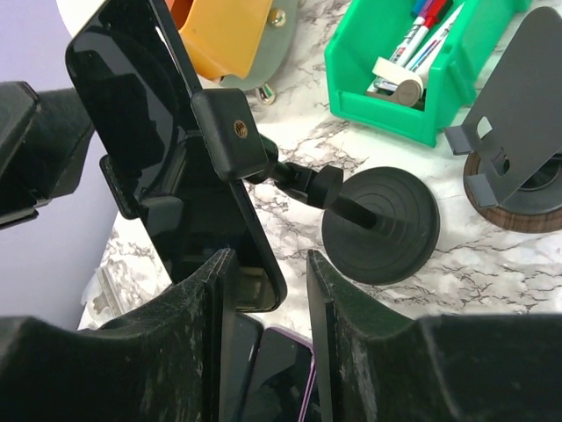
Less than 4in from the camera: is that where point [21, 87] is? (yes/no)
no
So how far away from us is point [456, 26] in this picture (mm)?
245
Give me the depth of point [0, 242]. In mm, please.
601
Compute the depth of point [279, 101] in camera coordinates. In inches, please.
18.3
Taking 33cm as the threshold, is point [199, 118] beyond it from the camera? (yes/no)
no
